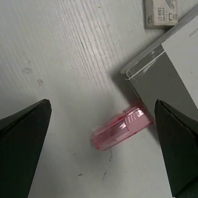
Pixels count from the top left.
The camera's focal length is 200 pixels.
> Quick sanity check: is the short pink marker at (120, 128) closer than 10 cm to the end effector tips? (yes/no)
Yes
